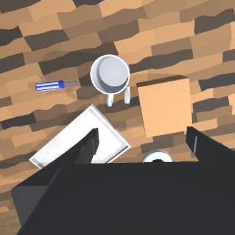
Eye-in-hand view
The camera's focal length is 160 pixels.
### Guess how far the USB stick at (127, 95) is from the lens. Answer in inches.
Close to 17 in.

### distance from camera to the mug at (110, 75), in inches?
It's roughly 16 in from the lens.

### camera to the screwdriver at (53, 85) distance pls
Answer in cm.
42 cm from the camera.

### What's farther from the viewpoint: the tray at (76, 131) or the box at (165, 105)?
The tray sits farther back.

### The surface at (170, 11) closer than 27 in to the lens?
Yes.

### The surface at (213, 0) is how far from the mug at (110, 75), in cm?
My estimate is 29 cm.

